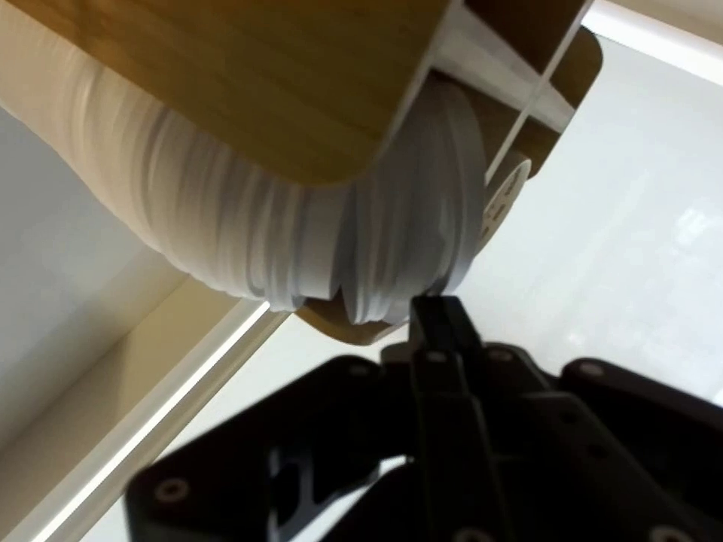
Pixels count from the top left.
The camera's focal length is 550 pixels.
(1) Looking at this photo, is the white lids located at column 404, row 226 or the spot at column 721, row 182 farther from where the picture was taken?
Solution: The spot at column 721, row 182
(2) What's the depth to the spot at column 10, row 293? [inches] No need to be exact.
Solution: 25 in
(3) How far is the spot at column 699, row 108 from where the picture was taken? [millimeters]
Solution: 1106 mm
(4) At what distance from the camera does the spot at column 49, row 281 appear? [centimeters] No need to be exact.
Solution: 67 cm
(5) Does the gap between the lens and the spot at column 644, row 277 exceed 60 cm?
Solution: Yep
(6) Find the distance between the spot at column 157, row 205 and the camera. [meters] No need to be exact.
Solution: 0.17 m
